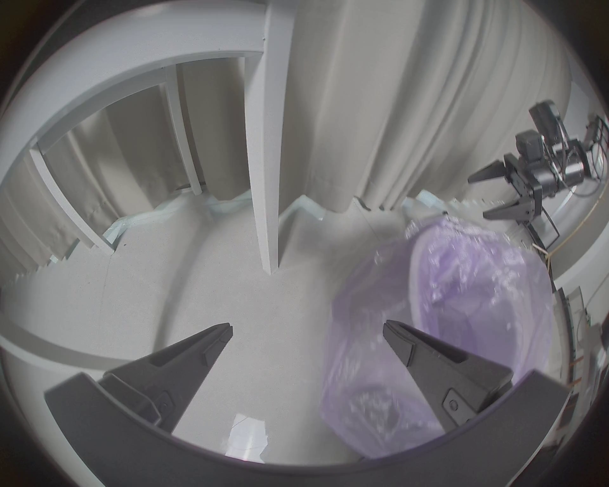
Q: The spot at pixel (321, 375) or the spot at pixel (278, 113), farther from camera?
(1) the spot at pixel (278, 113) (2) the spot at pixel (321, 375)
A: (2) the spot at pixel (321, 375)
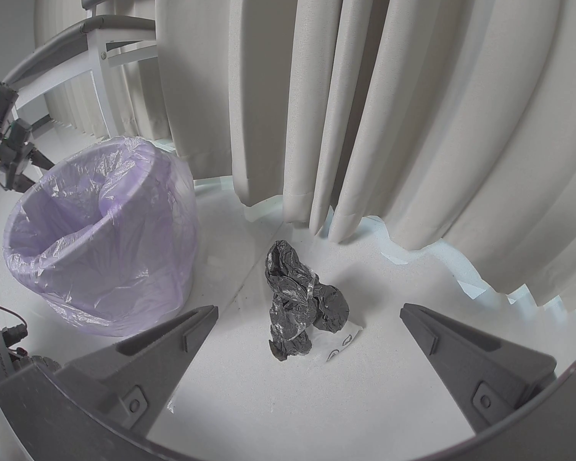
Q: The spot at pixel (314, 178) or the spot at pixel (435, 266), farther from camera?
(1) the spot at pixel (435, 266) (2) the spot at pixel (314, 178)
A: (1) the spot at pixel (435, 266)
